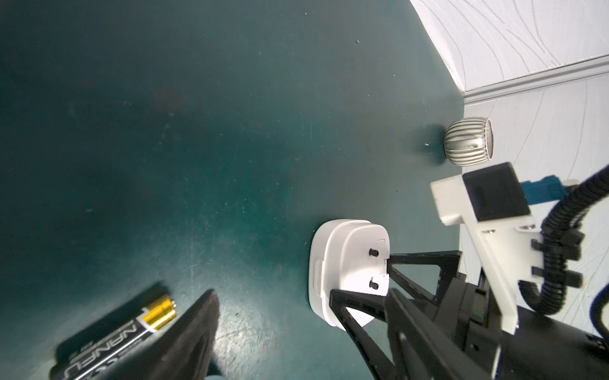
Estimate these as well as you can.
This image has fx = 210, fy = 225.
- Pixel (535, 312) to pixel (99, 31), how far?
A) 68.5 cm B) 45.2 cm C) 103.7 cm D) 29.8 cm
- D
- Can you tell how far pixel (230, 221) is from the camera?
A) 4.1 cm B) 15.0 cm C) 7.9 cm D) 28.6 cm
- B
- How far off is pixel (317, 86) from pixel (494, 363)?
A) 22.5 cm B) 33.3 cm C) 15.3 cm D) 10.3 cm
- A
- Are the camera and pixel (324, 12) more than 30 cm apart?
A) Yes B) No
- B
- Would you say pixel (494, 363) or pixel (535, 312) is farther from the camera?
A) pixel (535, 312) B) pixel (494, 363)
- A
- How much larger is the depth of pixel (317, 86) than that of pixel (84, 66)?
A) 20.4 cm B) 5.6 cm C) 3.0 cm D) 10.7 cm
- D
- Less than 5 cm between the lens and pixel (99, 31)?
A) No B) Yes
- A
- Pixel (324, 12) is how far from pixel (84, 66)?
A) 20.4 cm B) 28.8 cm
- A
